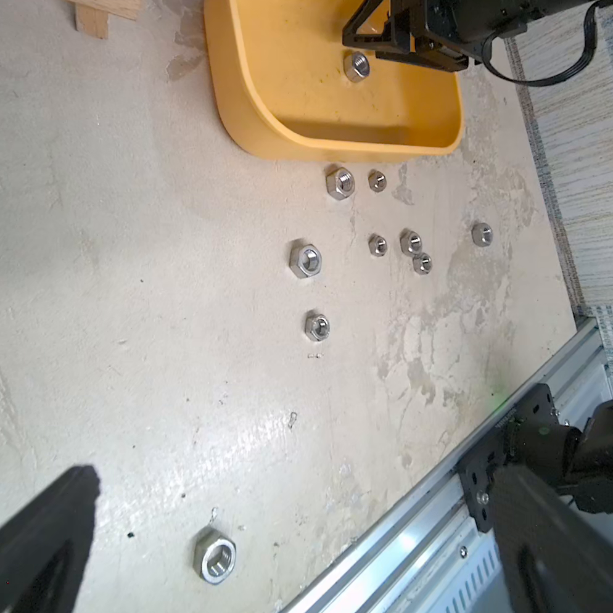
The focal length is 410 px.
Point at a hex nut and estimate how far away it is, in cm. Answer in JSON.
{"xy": [215, 554], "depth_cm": 26.7}
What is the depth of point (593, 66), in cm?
58.3
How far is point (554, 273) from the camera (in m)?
0.601
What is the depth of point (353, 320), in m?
0.365
